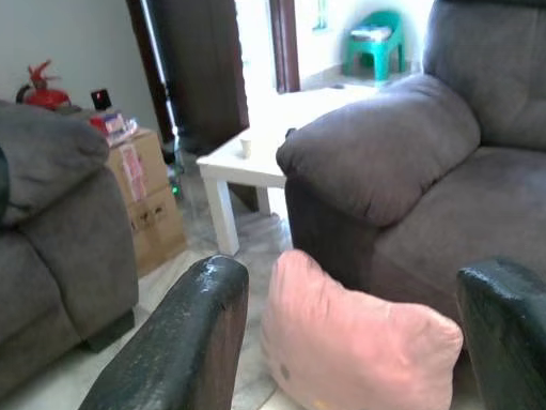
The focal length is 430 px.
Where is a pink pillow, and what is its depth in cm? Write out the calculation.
Pixel: (357, 351)
Endpoints: (263, 315), (451, 397)
Size in the image = √((451 - 263)² + (397 - 315)²) = 205 px
Physical size ≈ 39.7 cm
Distance = focal length × physical size / size in the image = 430 × 39.7 / 205 = 83.3 cm
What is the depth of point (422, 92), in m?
1.000
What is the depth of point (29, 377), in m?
0.927
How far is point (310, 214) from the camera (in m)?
0.841
